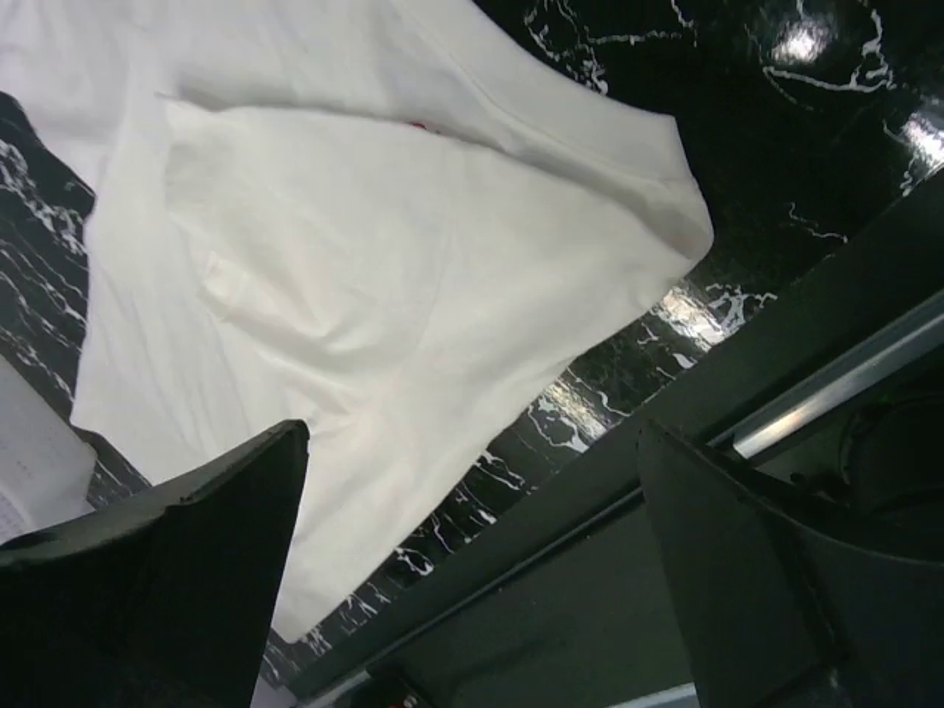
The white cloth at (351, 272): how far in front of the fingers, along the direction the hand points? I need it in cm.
18.5 centimetres
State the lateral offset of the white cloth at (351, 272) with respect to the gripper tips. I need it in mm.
left: 74 millimetres
